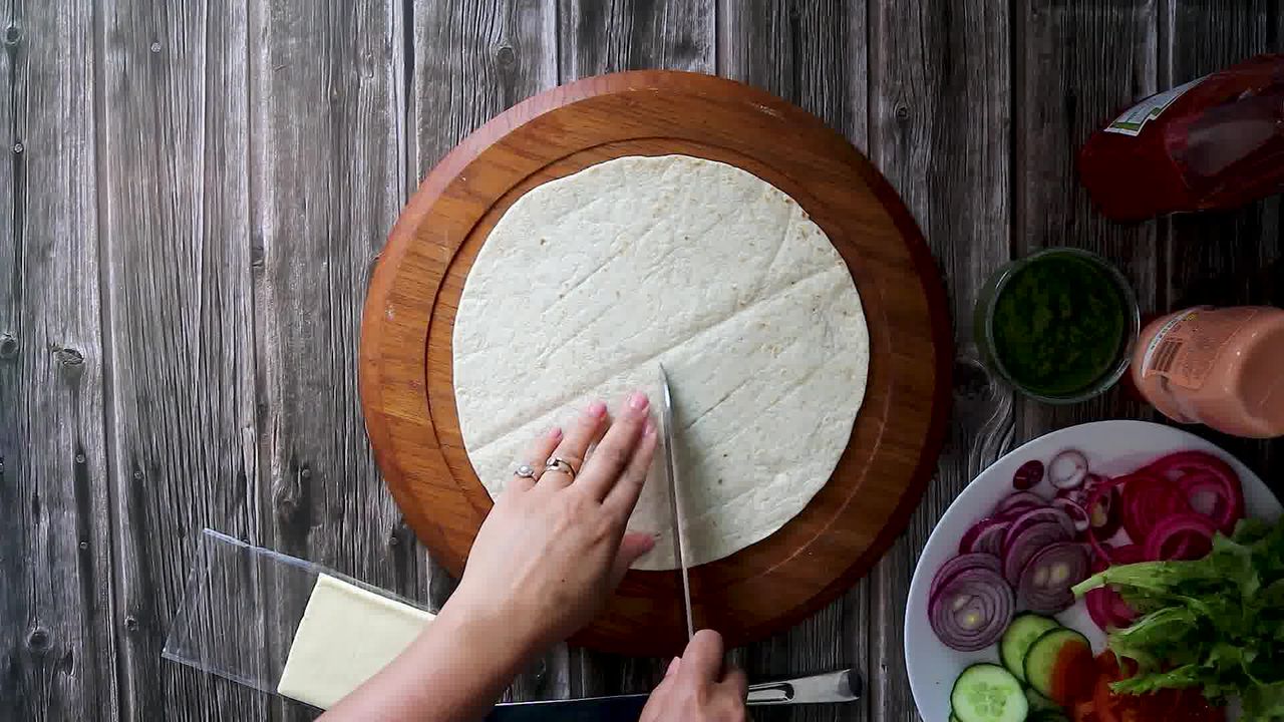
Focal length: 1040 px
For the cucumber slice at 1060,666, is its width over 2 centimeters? Yes
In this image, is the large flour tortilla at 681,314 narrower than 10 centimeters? No
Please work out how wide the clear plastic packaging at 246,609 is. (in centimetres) About 10.8 centimeters
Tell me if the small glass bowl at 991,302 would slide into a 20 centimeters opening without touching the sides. Yes
